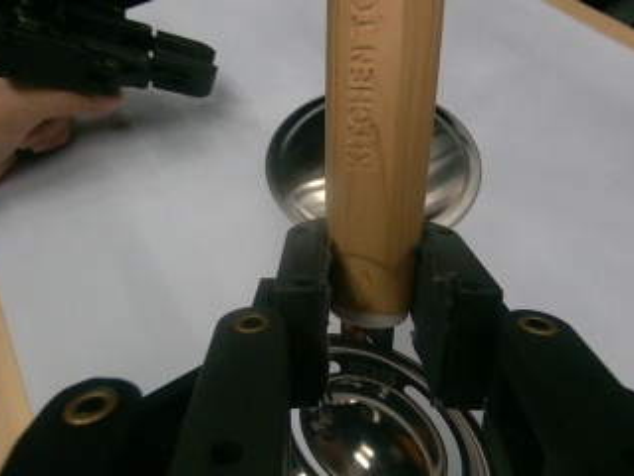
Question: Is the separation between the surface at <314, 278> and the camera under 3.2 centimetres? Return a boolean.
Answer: False

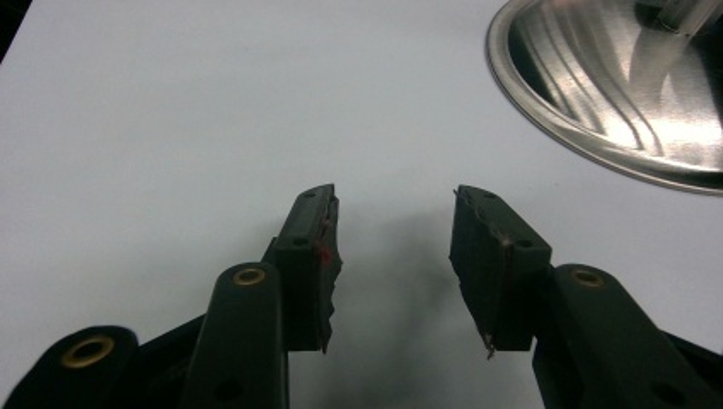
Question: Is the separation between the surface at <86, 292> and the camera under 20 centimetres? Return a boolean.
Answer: True

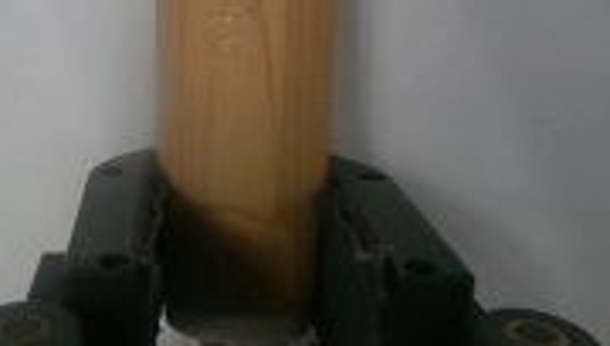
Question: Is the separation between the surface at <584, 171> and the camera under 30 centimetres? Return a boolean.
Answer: True

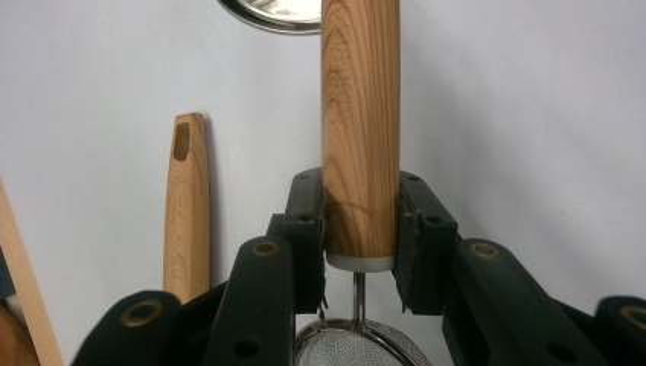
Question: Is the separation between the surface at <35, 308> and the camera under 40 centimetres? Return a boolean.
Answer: True

